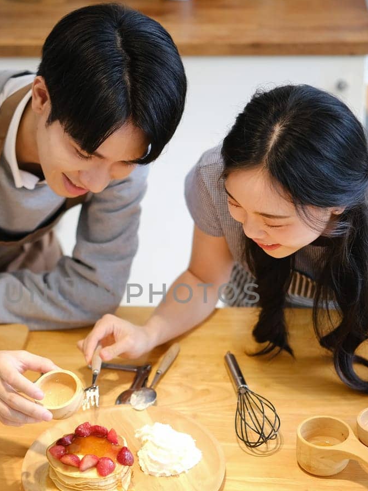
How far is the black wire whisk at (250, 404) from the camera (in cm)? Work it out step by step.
Edges: (234, 354), (248, 451)
Real size parallel to the image plane: about 15.4 cm
Size in pixels = sqrt((248 - 234)^2 + (451 - 354)^2) = 98 px
Focal length: about 860 px
Distance = focal length * real size / size in pixels = 860 * 15.4 / 98 = 135.1 cm
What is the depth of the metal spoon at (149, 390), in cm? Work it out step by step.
Edges: (179, 345), (125, 404)
Real size parallel to the image plane: about 13.1 cm
Size in pixels = sqrt((179 - 125)^2 + (404 - 345)^2) = 80 px
Distance = focal length * real size / size in pixels = 860 * 13.1 / 80 = 140.8 cm
